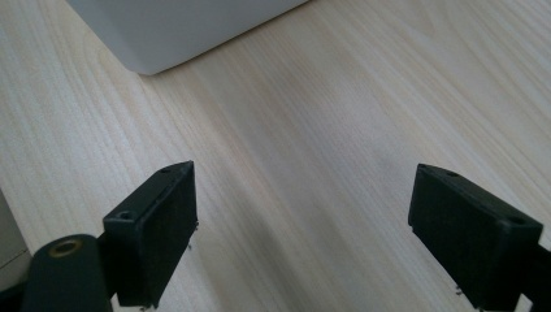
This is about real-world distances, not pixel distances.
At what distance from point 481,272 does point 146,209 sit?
8.4cm

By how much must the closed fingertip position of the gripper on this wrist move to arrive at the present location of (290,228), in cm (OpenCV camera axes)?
(-0.1, 2.6, 2.2)

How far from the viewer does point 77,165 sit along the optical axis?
0.137m

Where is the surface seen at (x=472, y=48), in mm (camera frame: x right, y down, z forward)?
(118, -64, 167)

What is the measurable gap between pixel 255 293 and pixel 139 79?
12.3 centimetres

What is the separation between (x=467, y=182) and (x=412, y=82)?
0.308 ft

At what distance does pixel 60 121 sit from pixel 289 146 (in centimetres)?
11.7

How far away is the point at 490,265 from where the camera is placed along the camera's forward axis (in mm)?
67

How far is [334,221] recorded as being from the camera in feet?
0.448

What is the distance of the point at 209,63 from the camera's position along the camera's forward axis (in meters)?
0.155

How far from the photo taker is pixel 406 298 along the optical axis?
12.9cm

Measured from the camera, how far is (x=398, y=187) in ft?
0.468

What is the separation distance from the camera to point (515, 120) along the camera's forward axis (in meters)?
0.156

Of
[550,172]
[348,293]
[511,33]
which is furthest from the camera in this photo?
[511,33]

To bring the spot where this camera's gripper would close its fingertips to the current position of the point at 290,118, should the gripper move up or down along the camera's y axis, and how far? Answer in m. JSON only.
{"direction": "up", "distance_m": 0.028}

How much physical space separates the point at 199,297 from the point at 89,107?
110 millimetres

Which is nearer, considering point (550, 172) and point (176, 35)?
point (176, 35)

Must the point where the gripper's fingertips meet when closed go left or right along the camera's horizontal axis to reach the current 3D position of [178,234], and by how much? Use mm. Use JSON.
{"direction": "left", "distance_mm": 37}

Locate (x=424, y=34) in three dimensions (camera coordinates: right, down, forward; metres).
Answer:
(0.090, -0.073, 0.168)

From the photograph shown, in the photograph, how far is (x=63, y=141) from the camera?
14.0cm

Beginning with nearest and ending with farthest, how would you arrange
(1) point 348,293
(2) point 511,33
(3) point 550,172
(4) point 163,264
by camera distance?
(4) point 163,264, (1) point 348,293, (3) point 550,172, (2) point 511,33

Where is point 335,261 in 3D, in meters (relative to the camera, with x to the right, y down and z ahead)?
(0.029, 0.049, 0.132)

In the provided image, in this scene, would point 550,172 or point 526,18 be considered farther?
point 526,18

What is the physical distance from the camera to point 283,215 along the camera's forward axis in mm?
136

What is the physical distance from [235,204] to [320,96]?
0.239 ft

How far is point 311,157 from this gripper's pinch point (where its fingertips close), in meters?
0.034
